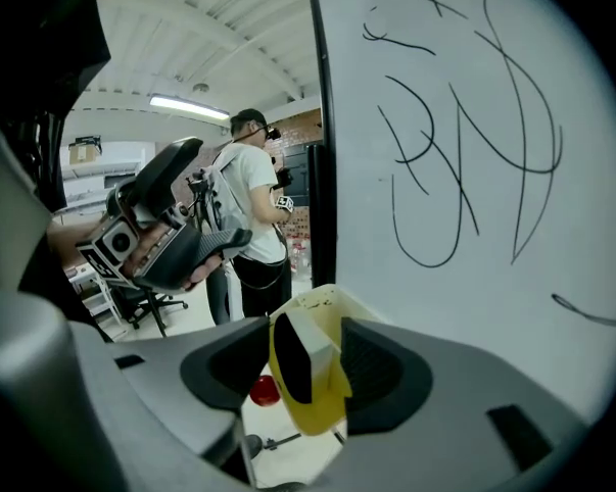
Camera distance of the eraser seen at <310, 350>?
9.7 centimeters, roughly.

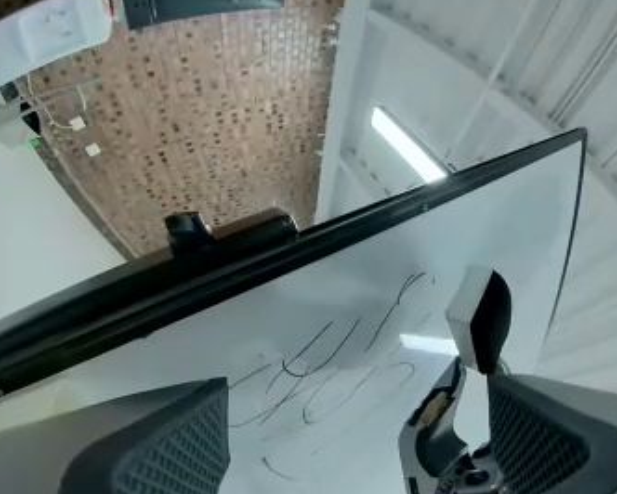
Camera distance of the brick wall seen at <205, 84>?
191.9 centimeters, roughly.

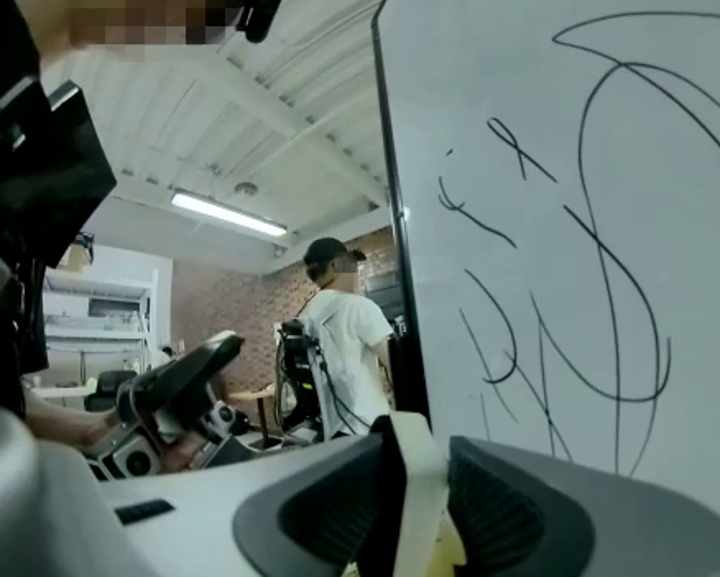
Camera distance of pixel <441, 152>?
16.9 centimeters, roughly.

